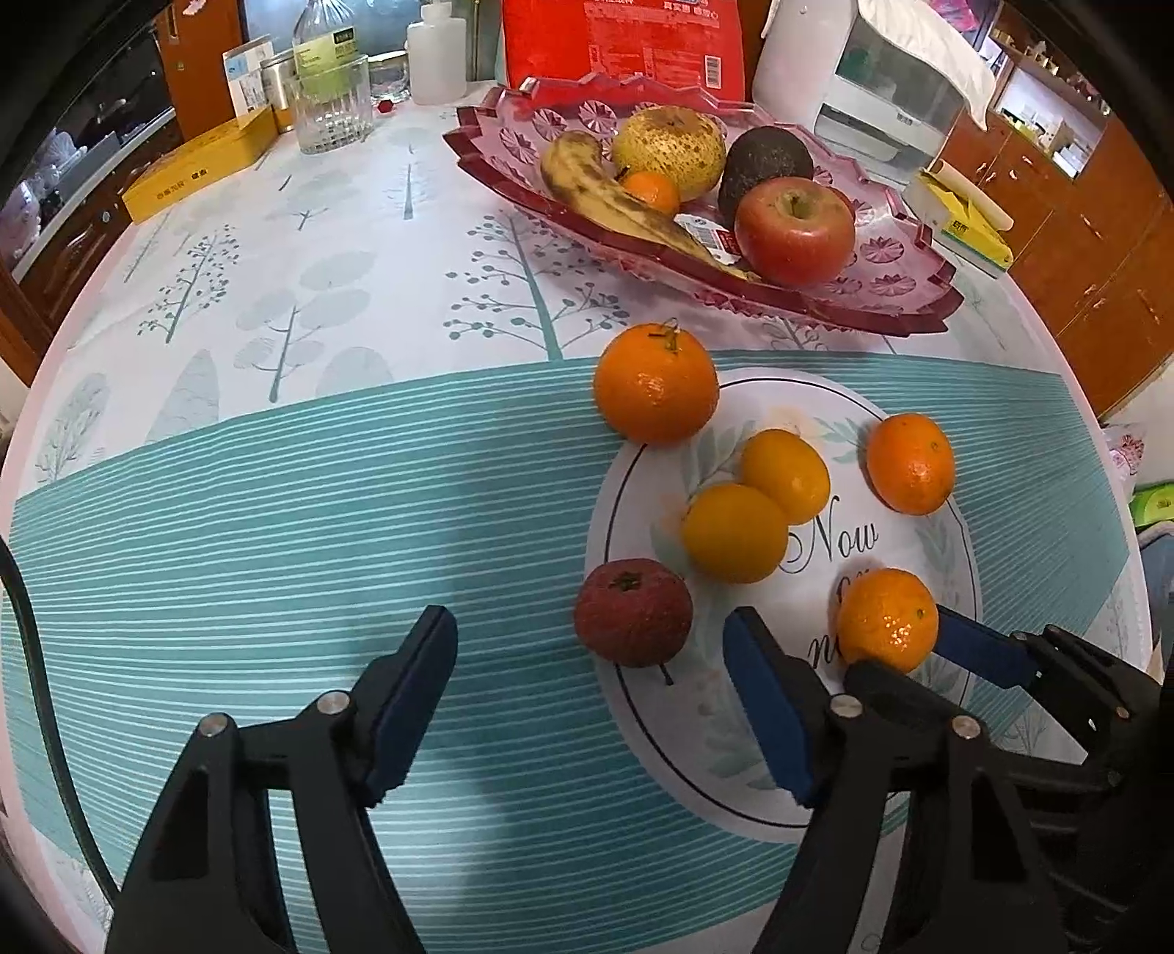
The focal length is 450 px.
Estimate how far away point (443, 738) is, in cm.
12.2
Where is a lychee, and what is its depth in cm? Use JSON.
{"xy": [632, 611], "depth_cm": 11.8}
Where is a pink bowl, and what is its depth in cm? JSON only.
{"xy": [910, 294], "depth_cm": 16.4}
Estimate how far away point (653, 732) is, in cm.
13.0
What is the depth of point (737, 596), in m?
0.15
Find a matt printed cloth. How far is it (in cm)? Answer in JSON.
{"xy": [307, 470], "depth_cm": 15.2}
